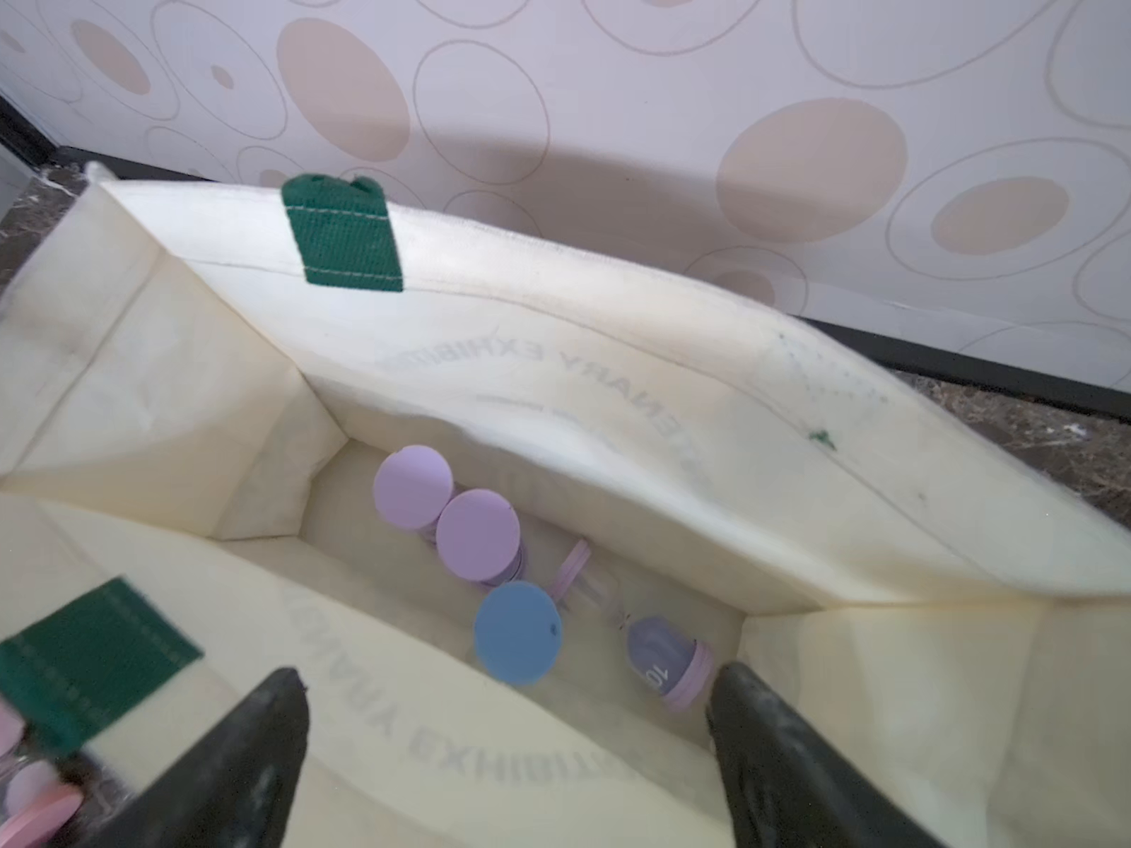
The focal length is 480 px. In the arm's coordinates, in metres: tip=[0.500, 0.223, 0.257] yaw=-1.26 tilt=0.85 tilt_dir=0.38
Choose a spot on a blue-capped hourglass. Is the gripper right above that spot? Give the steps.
Blue-capped hourglass: at (518, 642)
Spot straight below the gripper: (534, 656)
Gap right in the picture ≈ -0.008 m
Gap up in the picture ≈ 0.006 m
Picture right, in the arm's axes = (cos(yaw), sin(yaw)) = (cos(-1.26), sin(-1.26)) = (0.306, -0.952)
Picture up, in the arm's axes = (-sin(yaw), cos(yaw)) = (0.952, 0.306)
Move = gap right × picture right + gap up × picture up = -0.008 × (0.306, -0.952) + 0.006 × (0.952, 0.306) = (0.003, 0.009) m
Target = tip + move = (0.500, 0.223) + (0.003, 0.009) = (0.503, 0.232) m
Length of the move = √(0.003² + 0.009²) = 0.009 m
Lined up (within 0.02 m)? 0.009 < 0.02, so yes
